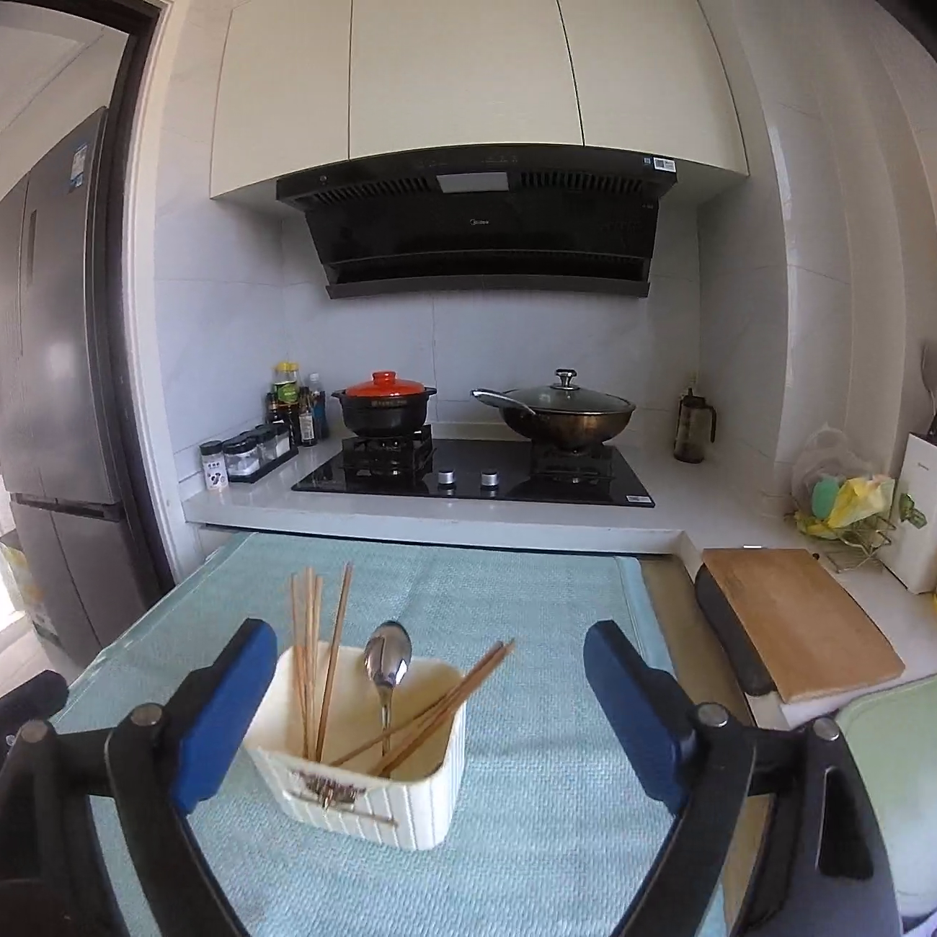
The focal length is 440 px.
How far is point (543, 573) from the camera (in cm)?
69.0
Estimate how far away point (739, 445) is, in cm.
83.3
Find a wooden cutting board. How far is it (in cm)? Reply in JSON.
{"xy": [793, 632], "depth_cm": 37.0}
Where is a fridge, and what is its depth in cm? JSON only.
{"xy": [52, 401], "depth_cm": 83.1}
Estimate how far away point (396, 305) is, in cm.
119.4
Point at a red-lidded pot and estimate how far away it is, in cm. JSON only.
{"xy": [385, 404], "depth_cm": 96.7}
